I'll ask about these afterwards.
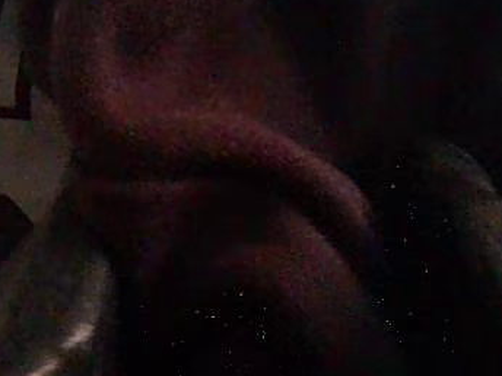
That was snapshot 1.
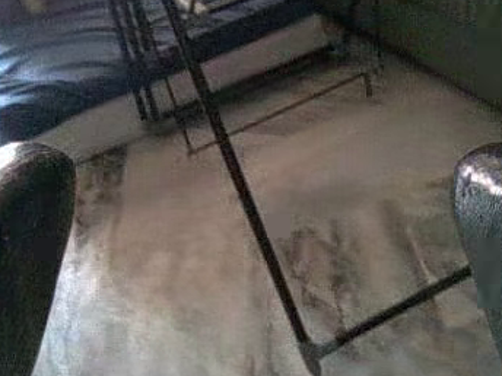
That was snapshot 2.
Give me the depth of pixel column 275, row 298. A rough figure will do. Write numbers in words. one thousand thirty-three millimetres
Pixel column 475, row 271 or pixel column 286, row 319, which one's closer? pixel column 475, row 271
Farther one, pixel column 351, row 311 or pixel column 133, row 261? pixel column 133, row 261
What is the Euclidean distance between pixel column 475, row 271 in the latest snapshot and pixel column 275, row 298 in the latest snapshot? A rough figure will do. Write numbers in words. nine hundred fifty-two millimetres
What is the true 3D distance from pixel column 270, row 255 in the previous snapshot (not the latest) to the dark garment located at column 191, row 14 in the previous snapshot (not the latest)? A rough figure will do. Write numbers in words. thirty-three millimetres
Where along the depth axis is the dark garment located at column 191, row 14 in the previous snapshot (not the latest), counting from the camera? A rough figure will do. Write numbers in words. seventy-six millimetres
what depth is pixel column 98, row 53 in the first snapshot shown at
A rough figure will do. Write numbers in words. sixty-eight millimetres
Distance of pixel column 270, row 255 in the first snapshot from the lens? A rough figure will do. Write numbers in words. seventy millimetres
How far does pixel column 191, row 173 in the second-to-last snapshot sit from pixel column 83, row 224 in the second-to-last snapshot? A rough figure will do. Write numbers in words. thirteen millimetres
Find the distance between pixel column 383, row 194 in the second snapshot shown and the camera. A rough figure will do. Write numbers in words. one thousand one hundred sixty-nine millimetres
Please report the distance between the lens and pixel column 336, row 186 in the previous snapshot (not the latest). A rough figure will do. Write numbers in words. seventy-two millimetres
